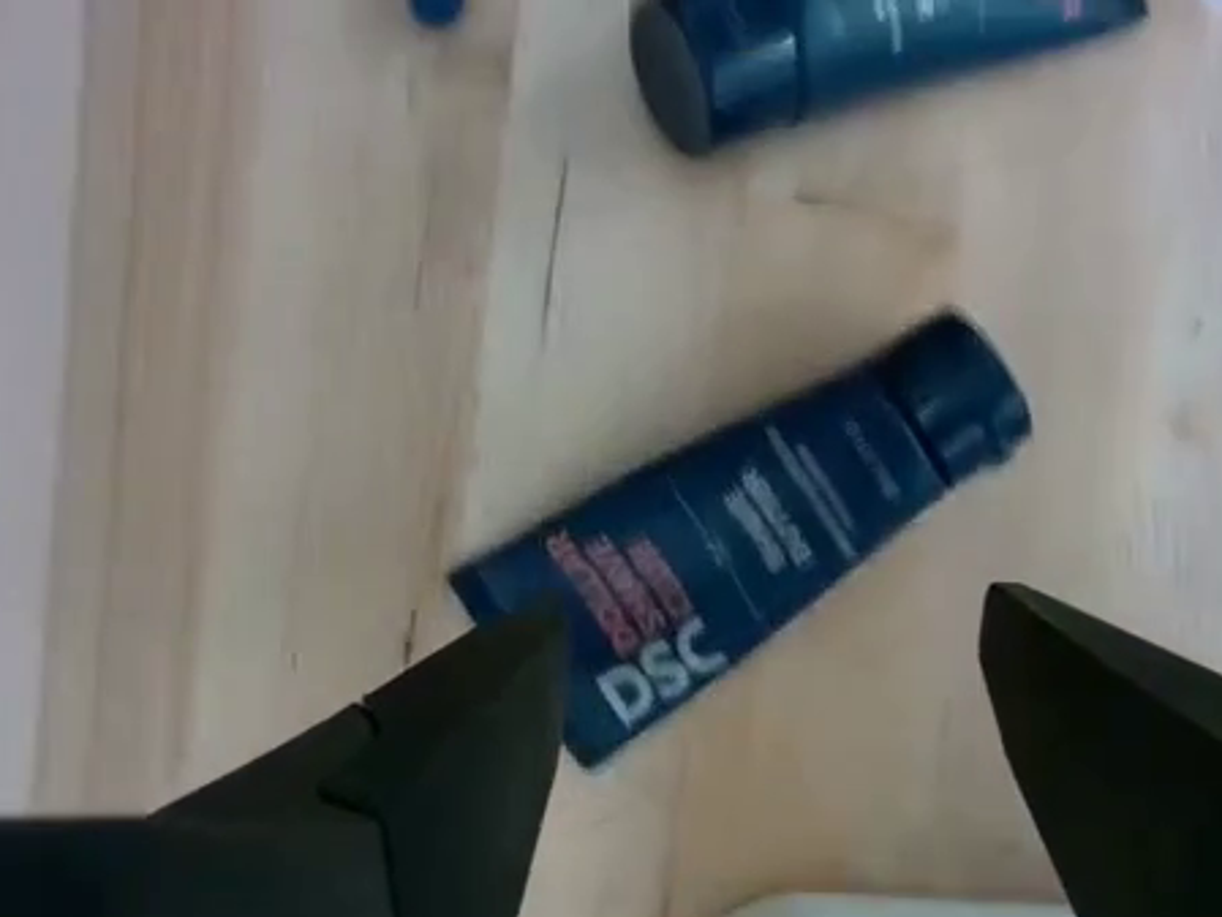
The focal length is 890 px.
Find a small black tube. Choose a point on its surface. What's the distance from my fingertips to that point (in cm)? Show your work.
Where the fingertips would meet: pixel (796, 636), depth ≈ 10.9 cm
Small black tube: pixel (744, 531), depth ≈ 15.5 cm
Forward = object depth - fingertip depth = 15.5 - 10.9 = 4.6 cm
Right of the fingertips ≈ -0.5 cm
Down from the fingertips ≈ -1.0 cm
Distance = sqrt(forward^2 + right^2 + down^2) = sqrt(4.6^2 + (-0.5)^2 + (-1.0)^2) = 4.7 cm
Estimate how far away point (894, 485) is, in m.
0.15
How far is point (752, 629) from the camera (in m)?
0.16
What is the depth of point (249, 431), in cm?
15.9
